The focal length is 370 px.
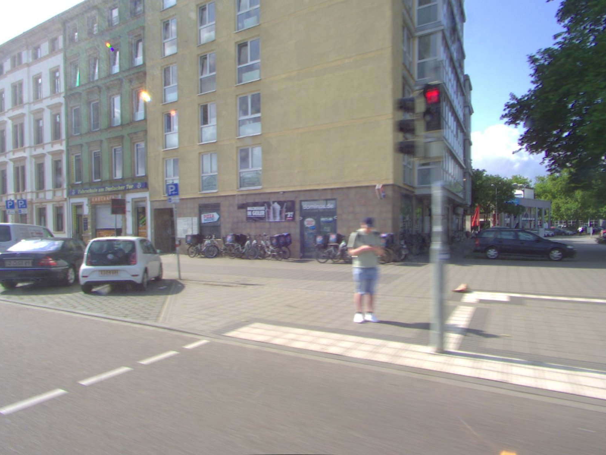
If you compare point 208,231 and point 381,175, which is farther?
point 208,231

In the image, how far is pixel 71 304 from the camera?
26.6 ft

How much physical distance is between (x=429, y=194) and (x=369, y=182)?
494 cm

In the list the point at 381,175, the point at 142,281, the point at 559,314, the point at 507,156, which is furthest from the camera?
the point at 507,156

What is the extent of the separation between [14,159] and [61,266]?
2727 cm

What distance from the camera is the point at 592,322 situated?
6607mm

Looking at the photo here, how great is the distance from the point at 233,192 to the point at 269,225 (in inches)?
113

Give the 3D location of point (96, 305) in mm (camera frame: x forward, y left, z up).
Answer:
(7960, 4523, -1625)

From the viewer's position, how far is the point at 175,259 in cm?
1970

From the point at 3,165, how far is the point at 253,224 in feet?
92.0

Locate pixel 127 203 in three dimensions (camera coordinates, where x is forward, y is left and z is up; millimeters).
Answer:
(24767, 11915, 1548)

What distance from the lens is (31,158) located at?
1190 inches

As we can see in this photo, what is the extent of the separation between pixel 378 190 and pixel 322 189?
2.68m

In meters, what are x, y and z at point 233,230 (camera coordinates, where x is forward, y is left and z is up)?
(20.39, 3.87, -0.16)

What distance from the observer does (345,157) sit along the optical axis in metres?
17.2

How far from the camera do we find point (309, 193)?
18153 millimetres

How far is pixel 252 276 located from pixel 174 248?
1101 centimetres

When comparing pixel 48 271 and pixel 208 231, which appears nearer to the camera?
pixel 48 271

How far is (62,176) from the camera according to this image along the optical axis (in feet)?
93.1

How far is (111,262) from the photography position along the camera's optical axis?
9.70 meters

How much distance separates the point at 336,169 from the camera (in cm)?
1737

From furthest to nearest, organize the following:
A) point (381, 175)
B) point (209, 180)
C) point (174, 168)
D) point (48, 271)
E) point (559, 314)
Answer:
point (174, 168), point (209, 180), point (381, 175), point (48, 271), point (559, 314)

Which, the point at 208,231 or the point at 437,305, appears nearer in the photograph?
the point at 437,305
